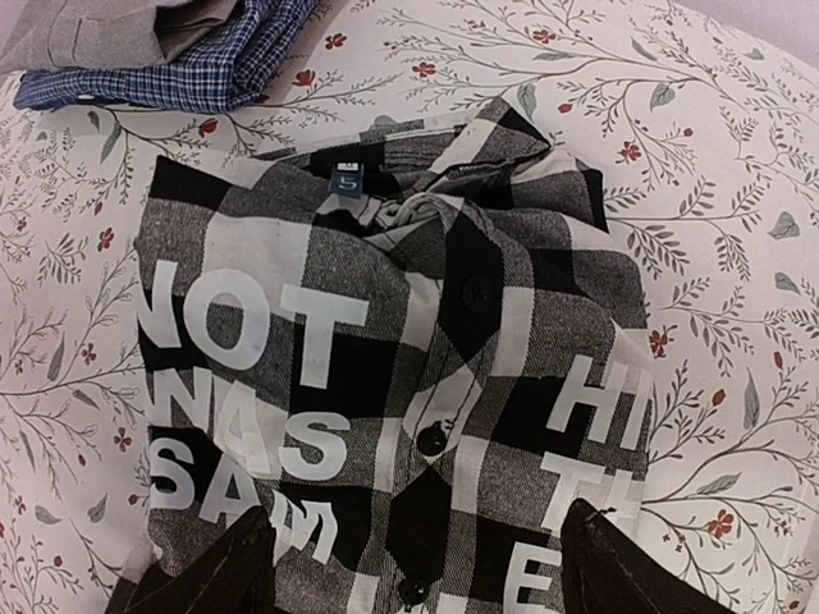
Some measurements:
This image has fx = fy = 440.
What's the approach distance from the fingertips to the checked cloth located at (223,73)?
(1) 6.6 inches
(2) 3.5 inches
1
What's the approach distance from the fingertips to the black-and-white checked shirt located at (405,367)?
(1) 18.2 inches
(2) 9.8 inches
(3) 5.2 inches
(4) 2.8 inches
4
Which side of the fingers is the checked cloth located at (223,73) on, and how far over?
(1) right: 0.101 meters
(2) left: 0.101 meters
2
